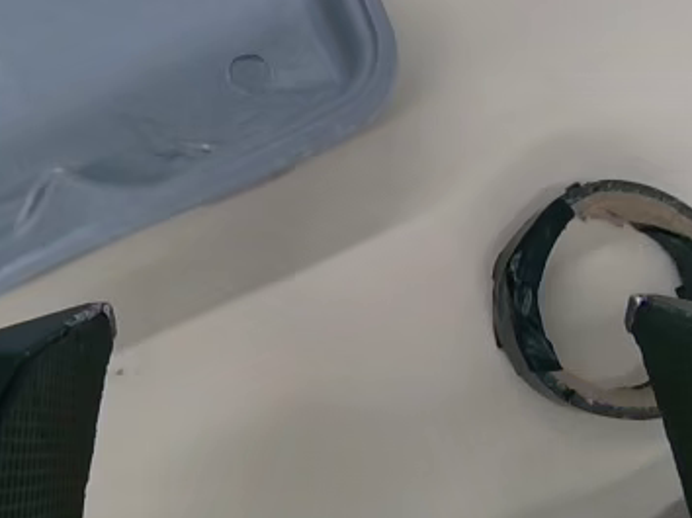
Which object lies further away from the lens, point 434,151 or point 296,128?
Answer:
Point 434,151.
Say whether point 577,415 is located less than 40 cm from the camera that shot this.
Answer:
Yes.
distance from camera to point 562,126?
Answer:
16 cm.
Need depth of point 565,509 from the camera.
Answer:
16 cm.
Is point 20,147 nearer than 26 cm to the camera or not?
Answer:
Yes.
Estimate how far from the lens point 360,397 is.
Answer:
15 cm.
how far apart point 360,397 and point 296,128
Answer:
5 cm.
